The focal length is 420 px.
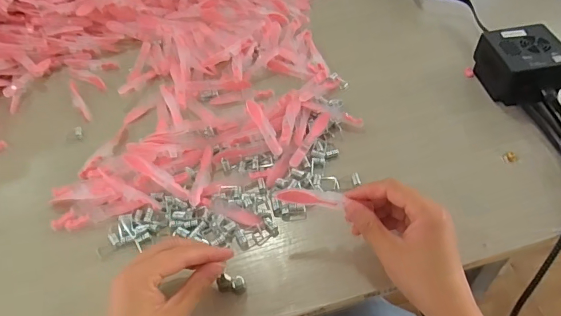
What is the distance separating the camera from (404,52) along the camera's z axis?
0.572 meters

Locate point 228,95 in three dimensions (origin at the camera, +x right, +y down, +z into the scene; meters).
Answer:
(-0.064, -0.076, 0.502)

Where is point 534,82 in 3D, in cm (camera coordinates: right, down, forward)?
(26.4, -7.9, 43.7)

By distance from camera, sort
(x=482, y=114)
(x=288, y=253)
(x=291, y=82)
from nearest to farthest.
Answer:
(x=288, y=253), (x=482, y=114), (x=291, y=82)

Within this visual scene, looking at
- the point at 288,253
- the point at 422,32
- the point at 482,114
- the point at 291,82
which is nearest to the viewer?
the point at 288,253

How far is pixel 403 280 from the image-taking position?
312mm

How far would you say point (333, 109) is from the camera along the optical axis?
1.507 feet

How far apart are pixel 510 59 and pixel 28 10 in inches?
24.84

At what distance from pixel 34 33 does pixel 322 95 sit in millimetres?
417

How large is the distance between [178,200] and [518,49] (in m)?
0.389

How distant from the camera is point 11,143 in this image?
1.602 feet

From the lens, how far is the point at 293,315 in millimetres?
345

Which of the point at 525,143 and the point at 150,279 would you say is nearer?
the point at 150,279

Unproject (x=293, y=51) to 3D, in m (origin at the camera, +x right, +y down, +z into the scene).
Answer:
(0.017, -0.139, 0.545)

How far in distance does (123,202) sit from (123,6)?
13.37 inches

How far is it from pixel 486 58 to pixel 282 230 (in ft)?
0.988

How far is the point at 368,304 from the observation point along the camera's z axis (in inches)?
15.35

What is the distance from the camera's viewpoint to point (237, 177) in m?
0.425

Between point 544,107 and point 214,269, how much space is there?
0.371 m

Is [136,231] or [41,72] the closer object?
[136,231]

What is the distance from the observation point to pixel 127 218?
1.309 feet

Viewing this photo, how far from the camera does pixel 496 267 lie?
1.827 feet

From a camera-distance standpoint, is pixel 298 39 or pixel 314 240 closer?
pixel 314 240
